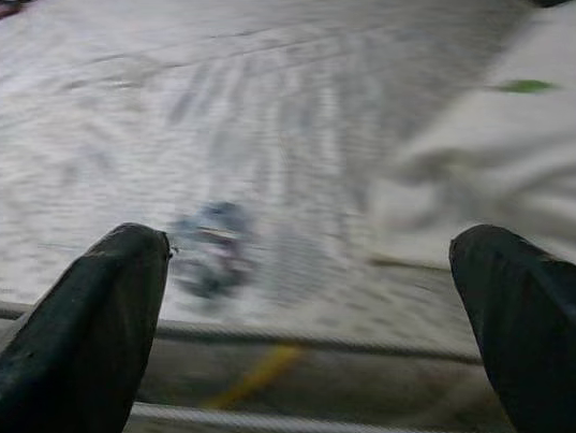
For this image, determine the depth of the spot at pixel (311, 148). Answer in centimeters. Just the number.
51.3

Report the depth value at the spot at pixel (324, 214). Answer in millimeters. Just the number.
418

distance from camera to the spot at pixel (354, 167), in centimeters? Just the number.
48.8

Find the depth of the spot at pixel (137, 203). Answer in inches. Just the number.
16.3

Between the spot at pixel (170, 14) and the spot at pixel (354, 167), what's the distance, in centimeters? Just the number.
64.2

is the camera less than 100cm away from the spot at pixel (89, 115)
yes

